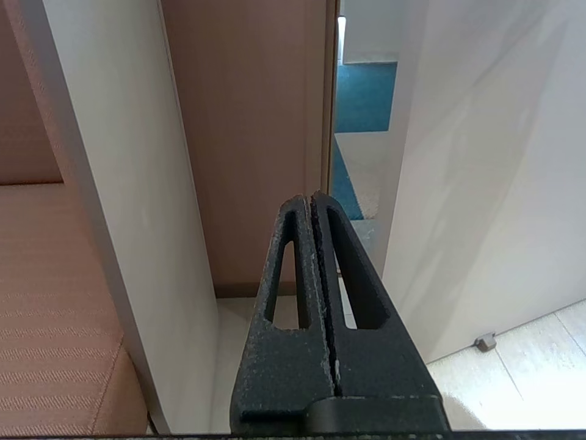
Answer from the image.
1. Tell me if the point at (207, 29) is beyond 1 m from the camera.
No.
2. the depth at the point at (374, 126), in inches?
Approximately 81.4 in.
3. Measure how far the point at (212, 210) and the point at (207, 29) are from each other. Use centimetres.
Approximately 40.4 cm.
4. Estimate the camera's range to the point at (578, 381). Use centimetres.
Approximately 85.8 cm.
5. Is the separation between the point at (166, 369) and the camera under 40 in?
Yes.
